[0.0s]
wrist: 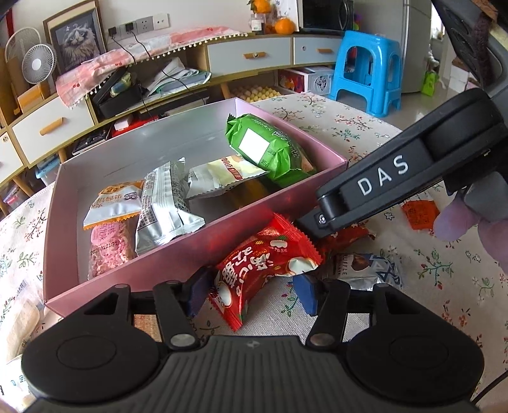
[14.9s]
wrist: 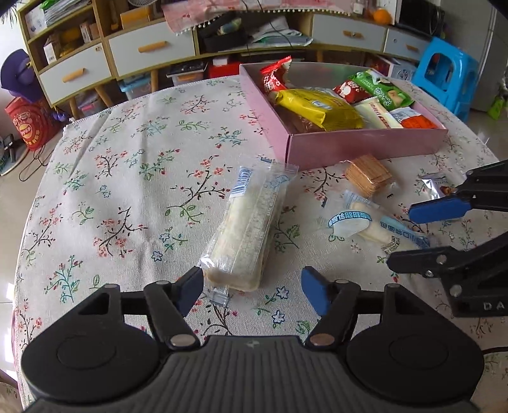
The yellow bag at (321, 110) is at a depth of 19.6 cm.
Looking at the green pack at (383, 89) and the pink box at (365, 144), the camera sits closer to the pink box.
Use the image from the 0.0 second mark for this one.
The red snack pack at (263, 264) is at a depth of 13.2 cm.
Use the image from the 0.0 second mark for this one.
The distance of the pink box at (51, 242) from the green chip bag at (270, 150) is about 19.7 cm.
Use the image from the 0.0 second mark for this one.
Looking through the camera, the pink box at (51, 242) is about 13.7 cm away.
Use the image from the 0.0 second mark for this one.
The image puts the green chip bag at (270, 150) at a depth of 18.9 cm.
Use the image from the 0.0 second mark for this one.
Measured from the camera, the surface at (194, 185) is 16.7 cm away.
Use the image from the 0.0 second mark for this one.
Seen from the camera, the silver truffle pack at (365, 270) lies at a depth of 14.2 cm.
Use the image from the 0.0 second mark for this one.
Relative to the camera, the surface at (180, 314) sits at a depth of 7.5 cm.
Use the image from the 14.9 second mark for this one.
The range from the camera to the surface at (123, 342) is 5.1 cm.
